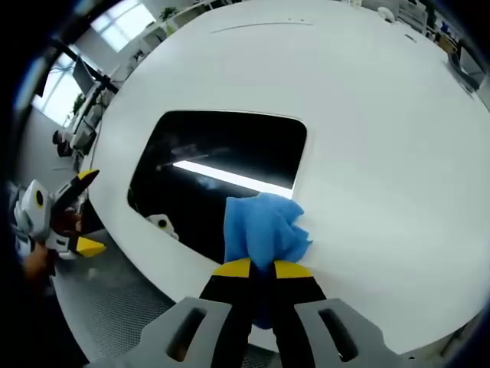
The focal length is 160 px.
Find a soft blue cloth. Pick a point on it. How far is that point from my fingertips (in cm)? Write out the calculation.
Where the fingertips would meet: pixel (267, 253), depth ≈ 12.8 cm
Soft blue cloth: pixel (261, 233), depth ≈ 10.2 cm
Forward = object depth - fingertip depth = 10.2 - 12.8 = -2.6 cm
Right of the fingertips ≈ -0.6 cm
Down from the fingertips ≈ -2.5 cm
Distance = sqrt(forward^2 + right^2 + down^2) = sqrt((-2.6)^2 + (-0.6)^2 + (-2.5)^2) = 3.7 cm
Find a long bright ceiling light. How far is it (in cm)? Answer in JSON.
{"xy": [240, 180], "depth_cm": 15.4}
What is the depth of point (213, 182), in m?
0.16
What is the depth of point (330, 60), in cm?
17.5
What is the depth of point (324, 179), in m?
0.14
